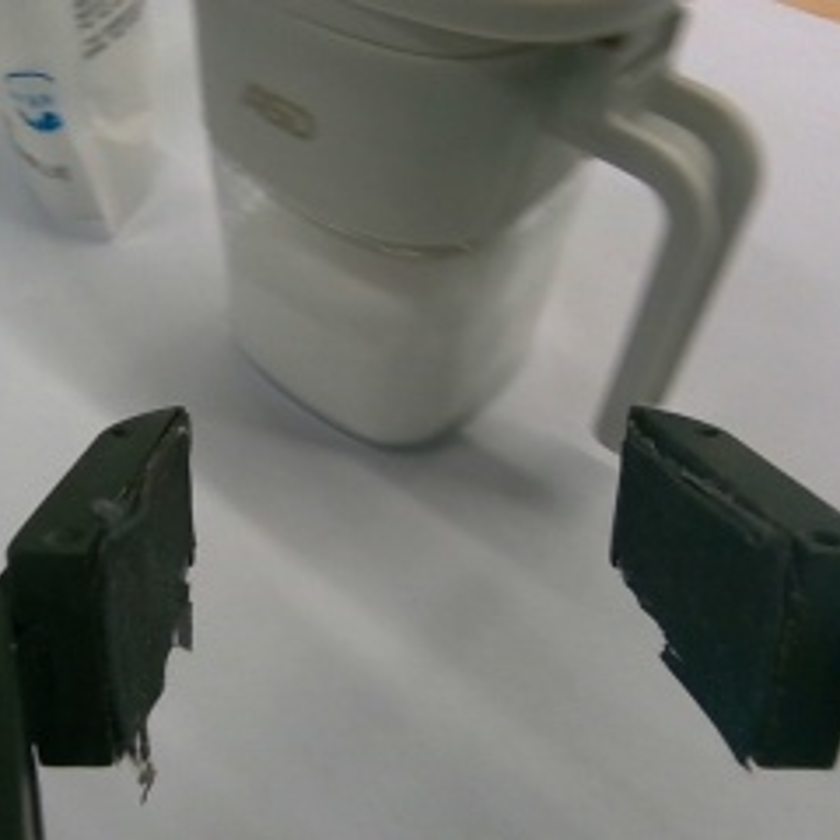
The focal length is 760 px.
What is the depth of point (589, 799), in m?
0.15
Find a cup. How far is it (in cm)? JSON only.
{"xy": [425, 211], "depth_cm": 13.5}
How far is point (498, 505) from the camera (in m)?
0.19
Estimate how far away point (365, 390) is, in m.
0.18
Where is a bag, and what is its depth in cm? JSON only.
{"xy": [64, 106], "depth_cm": 20.6}
